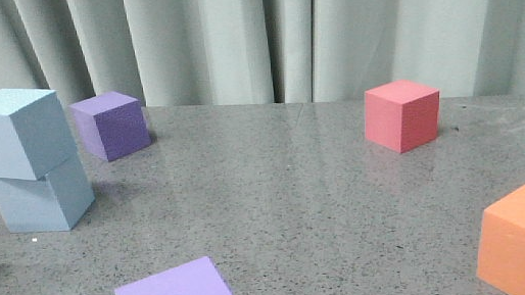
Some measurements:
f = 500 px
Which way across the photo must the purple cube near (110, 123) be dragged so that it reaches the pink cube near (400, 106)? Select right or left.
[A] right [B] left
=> A
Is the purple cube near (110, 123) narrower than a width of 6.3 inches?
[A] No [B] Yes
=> B
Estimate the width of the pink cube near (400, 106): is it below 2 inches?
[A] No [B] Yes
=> A
